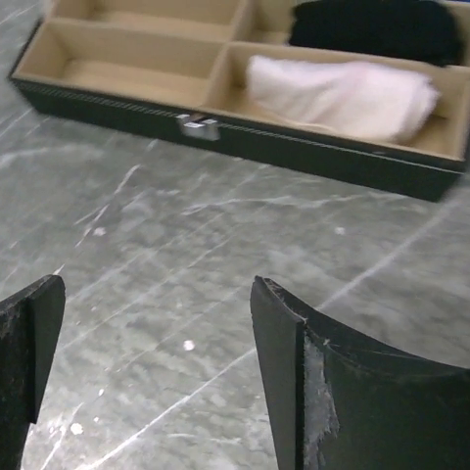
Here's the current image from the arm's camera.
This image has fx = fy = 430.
> What's the approach distance from the fingertips to the black cloth located at (393,28)?
[A] 2.2 in
[B] 8.0 in
[C] 4.2 in
[B]
> Could you tell me how far to the left or right the black cloth located at (393,28) is from the fingers?
[A] right by 5.9 in
[B] left by 5.9 in
[A]
